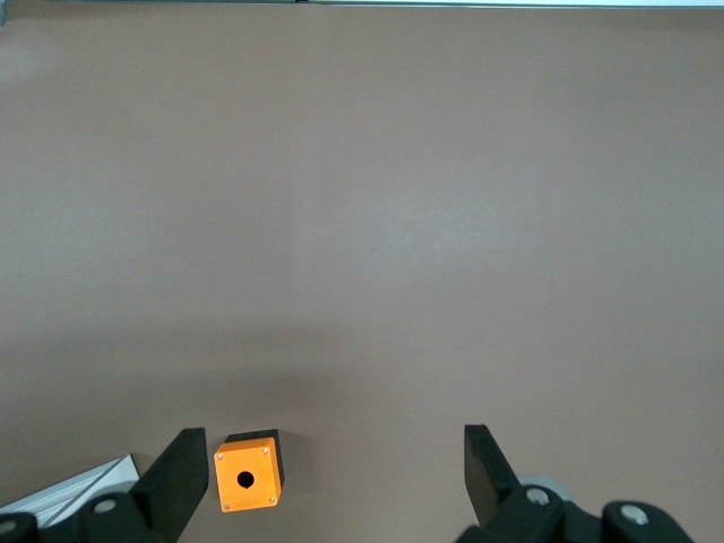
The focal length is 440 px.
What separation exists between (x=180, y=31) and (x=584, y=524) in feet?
2.329

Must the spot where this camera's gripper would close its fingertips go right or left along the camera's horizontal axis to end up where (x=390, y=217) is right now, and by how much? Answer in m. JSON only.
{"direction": "right", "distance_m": 0.047}

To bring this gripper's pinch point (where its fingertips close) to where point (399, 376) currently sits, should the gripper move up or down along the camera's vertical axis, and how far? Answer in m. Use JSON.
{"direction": "down", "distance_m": 0.085}

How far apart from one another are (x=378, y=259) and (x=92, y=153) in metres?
0.425

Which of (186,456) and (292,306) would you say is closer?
(186,456)

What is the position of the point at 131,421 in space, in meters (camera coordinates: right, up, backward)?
(-0.327, -0.208, -0.609)

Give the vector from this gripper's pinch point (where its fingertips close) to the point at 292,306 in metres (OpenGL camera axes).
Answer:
(-0.090, 0.014, -0.447)

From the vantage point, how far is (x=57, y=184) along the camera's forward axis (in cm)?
60.3

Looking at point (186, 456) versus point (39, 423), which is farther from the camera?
point (39, 423)

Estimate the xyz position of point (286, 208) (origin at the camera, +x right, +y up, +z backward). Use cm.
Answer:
(-10.8, 9.0, -60.9)

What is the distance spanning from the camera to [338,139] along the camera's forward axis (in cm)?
60.8

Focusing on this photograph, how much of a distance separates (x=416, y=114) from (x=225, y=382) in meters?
0.460

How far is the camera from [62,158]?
0.602 metres

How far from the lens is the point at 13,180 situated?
1.971ft

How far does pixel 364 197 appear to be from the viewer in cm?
61.0

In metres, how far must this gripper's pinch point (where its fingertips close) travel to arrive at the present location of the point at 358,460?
0.496

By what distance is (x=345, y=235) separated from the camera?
0.610 meters

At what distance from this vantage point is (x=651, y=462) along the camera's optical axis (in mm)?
621

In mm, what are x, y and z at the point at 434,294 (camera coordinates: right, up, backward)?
(98, -30, -614)

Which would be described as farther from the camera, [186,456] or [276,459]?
[276,459]

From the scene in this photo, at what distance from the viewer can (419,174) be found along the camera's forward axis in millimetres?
611

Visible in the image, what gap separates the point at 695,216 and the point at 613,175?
13.1cm

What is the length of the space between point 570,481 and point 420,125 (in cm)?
54.9

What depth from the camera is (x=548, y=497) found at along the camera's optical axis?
10.2 cm

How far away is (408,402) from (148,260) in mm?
414
